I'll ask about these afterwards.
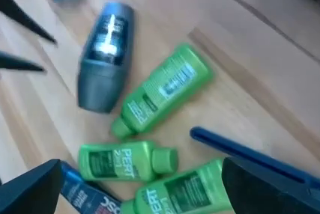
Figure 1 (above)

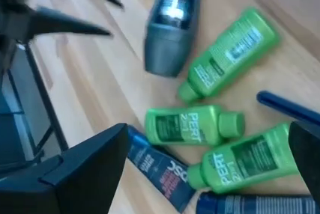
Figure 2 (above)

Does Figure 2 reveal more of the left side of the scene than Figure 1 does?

yes

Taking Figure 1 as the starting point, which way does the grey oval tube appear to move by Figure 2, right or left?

right

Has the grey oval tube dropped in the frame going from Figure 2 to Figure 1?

yes

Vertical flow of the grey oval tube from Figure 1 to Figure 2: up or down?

up

